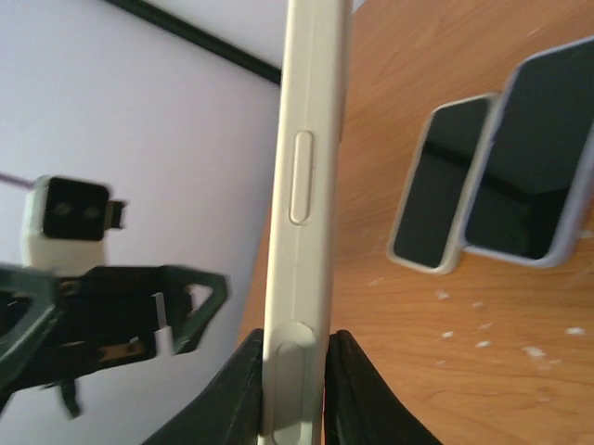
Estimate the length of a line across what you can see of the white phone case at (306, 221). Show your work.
Real size ~ 1.2 cm
Edge pixels: (272, 219), (333, 223)
Size in the image = sqrt((333 - 272)**2 + (223 - 219)**2) = 61 px
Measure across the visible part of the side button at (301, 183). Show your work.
Real size ~ 1.8 cm
Edge pixels: (299, 224), (305, 131)
Size in the image = sqrt((305 - 299)**2 + (224 - 131)**2) = 93 px
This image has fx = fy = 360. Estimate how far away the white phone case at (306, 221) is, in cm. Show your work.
Depth = focal length * real size / size in the image = 360 * 1.2 / 61 = 7.1 cm
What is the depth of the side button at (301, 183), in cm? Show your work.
Depth = focal length * real size / size in the image = 360 * 1.8 / 93 = 7.0 cm
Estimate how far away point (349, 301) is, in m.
0.391
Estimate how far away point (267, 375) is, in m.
0.069
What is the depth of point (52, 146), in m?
0.651
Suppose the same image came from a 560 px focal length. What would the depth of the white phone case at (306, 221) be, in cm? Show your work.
Depth = focal length * real size / size in the image = 560 * 1.2 / 61 = 11.0 cm
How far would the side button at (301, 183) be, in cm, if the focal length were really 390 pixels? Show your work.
Depth = focal length * real size / size in the image = 390 * 1.8 / 93 = 7.5 cm
